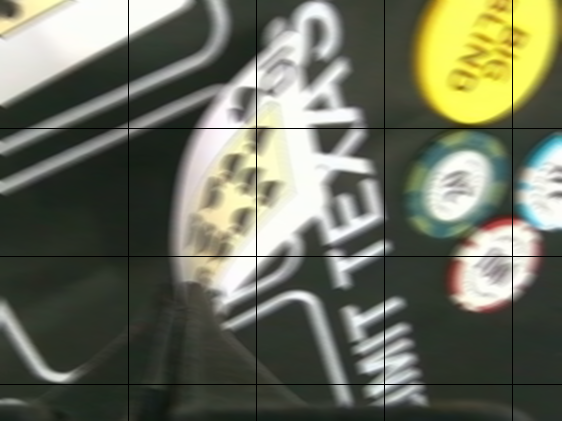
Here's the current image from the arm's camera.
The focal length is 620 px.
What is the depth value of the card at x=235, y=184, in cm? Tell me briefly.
Maybe 16.7 cm.

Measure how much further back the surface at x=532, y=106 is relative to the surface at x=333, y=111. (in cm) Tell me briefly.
It's 3.3 cm farther away.

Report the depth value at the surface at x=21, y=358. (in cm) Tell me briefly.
Maybe 18.4 cm.

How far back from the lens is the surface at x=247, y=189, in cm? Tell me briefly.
Somewhere near 17.1 cm.

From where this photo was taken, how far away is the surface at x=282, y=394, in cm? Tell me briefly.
I'd say 8.3 cm.

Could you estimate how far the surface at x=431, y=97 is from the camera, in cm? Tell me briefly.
About 20.5 cm from the camera.

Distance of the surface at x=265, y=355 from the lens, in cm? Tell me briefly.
I'd estimate 22.3 cm.

